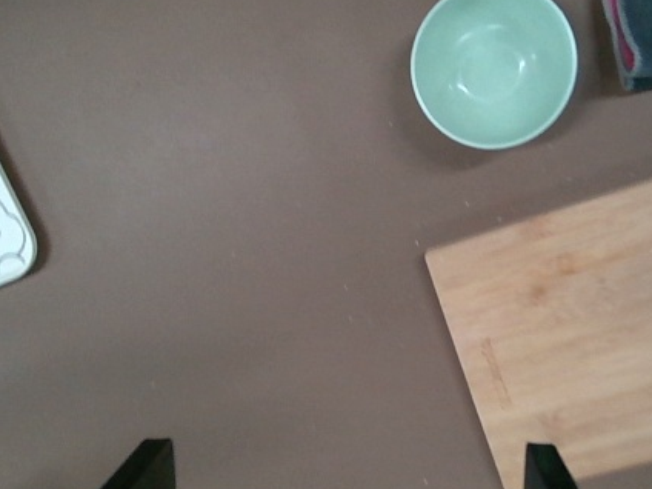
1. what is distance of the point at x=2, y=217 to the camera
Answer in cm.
Seen from the camera, the point at x=2, y=217 lies at a depth of 59.5 cm.
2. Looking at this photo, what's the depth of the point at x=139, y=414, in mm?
The point at x=139, y=414 sits 610 mm from the camera.
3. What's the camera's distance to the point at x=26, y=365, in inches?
From the lens, the point at x=26, y=365 is about 24.7 in away.
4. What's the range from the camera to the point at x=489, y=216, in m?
From the viewpoint of this photo, the point at x=489, y=216 is 0.493 m away.
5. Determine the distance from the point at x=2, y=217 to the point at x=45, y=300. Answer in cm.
The estimated distance from the point at x=45, y=300 to the point at x=2, y=217 is 8.7 cm.
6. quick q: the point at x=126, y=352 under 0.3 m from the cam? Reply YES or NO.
NO
